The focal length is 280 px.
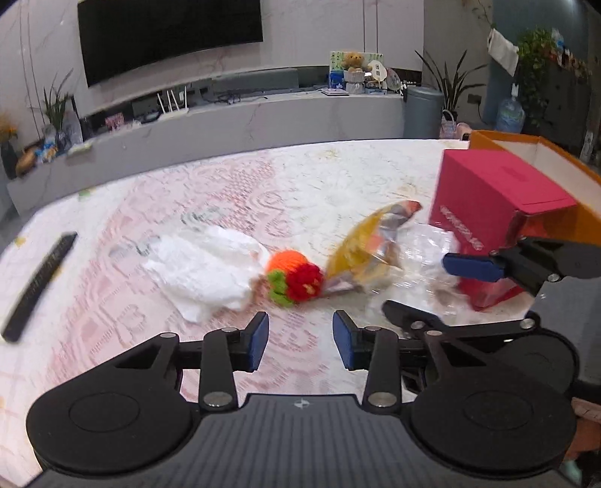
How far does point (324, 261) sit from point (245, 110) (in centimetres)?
147.2

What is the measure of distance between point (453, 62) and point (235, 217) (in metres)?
2.269

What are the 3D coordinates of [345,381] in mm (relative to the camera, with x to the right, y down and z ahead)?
(32, 97, 195)

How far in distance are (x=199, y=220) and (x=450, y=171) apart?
1.015 feet

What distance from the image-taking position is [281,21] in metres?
1.288

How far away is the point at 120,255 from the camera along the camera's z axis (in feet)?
1.028

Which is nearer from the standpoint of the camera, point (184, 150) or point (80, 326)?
point (80, 326)

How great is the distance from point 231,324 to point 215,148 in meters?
1.571

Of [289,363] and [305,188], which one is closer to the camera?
[289,363]

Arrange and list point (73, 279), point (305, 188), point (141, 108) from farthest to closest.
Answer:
point (141, 108)
point (305, 188)
point (73, 279)

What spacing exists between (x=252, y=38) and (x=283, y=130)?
63.2 cm

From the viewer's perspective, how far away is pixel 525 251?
5.74 inches

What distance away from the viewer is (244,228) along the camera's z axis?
33.8cm

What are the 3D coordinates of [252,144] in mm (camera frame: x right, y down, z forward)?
(-306, -661, 1599)

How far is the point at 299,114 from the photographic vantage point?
1.528m

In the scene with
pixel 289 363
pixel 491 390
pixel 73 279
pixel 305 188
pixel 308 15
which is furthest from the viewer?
pixel 308 15

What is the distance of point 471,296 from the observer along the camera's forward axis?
0.226m

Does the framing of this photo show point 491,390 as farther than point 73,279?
No

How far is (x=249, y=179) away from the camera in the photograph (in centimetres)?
43.7

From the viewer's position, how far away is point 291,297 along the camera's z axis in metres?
0.235

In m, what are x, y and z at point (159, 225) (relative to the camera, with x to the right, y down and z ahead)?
(-0.202, -0.039, 0.356)

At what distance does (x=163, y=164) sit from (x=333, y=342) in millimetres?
1719

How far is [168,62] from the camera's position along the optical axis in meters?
1.304
